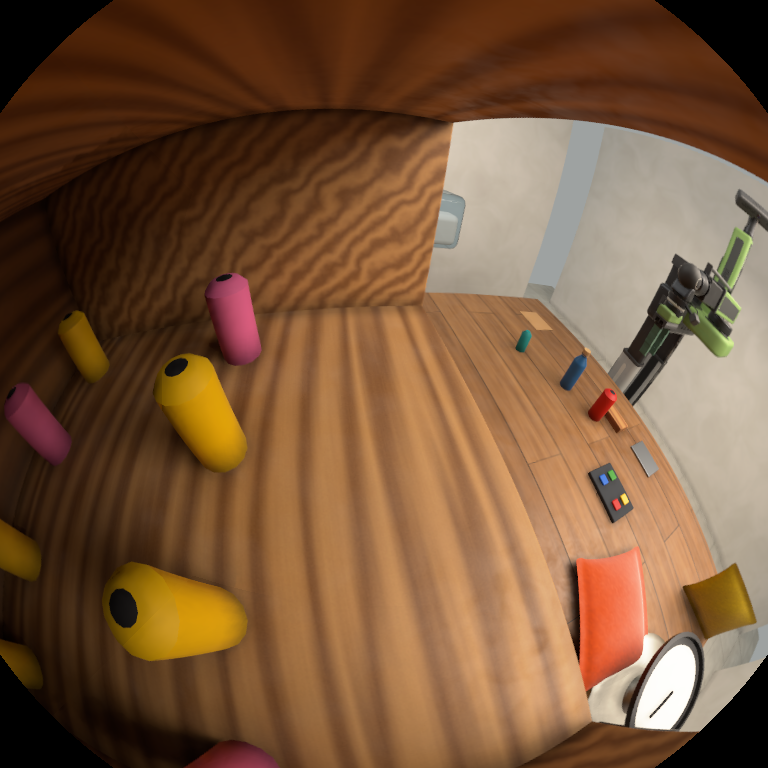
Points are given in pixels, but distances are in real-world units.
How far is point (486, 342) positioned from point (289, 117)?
3.328 ft

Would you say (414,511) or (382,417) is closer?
(414,511)

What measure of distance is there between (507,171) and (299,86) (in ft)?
9.32

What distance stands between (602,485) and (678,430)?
2.36 m

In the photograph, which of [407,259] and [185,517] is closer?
[185,517]

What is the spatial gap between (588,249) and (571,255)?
0.30m

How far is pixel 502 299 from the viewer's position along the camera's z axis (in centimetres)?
138.2

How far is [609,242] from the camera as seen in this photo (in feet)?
7.10

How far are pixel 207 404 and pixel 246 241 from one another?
263 mm

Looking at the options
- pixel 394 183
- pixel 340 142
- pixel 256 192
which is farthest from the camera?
pixel 394 183

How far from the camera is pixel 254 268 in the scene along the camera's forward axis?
1.167 feet

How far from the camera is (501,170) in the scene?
77.20 inches

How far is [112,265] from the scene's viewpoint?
10.53 inches

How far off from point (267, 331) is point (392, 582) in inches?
13.78

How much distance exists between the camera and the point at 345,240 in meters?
0.36

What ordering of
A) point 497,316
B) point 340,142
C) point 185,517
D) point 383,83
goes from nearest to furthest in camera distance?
point 383,83 → point 185,517 → point 340,142 → point 497,316

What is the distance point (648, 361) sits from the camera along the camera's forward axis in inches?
42.90

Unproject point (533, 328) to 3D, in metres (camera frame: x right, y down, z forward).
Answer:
(0.715, -0.266, 1.208)

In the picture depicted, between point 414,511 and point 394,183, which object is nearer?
point 414,511

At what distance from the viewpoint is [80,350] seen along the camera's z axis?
0.773 ft

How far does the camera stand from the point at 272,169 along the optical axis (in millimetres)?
263

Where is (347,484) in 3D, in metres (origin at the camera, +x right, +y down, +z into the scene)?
(-0.032, 0.088, 0.237)

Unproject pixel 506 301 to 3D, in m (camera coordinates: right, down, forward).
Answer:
(0.654, -0.441, 1.372)
